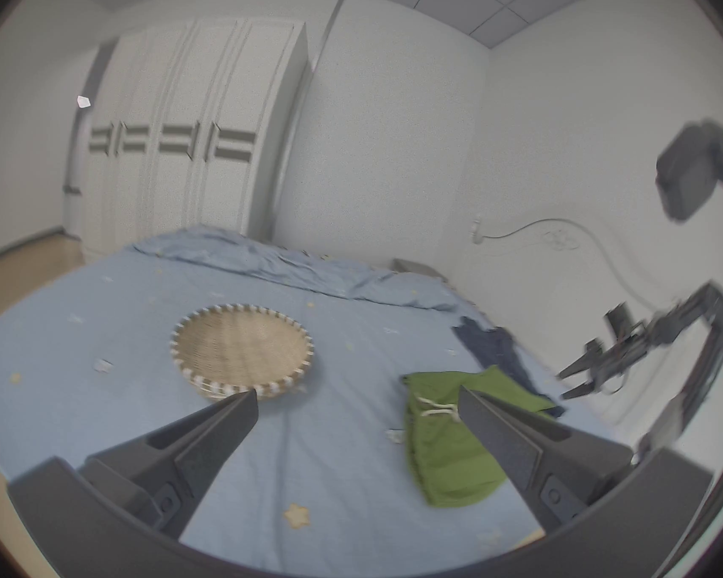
Which is nearer to the camera, would you say: the spot at <280, 151> or the spot at <179, 237>? -> The spot at <179, 237> is closer to the camera.
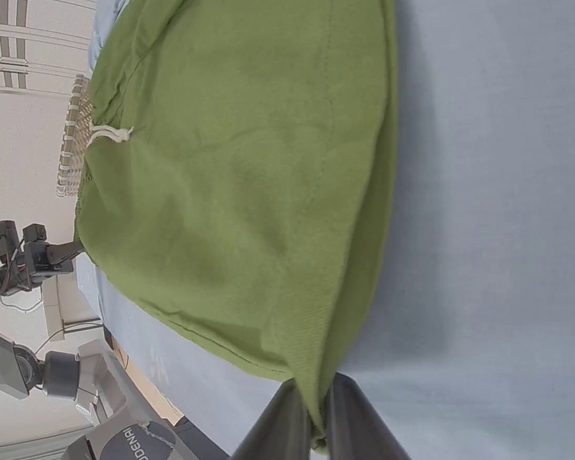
Which is nearer to the camera, would you say: the spot at <382, 100> or the spot at <93, 55>? -> The spot at <382, 100> is closer to the camera.
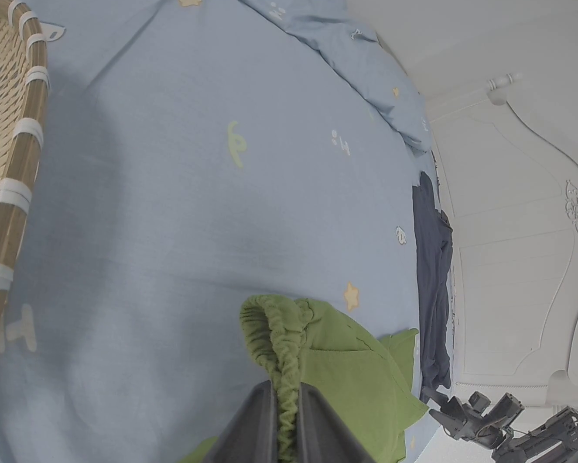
Which is nearer to the camera, would you say: the spot at <265, 223> or the spot at <373, 247>? -> The spot at <265, 223> is closer to the camera.
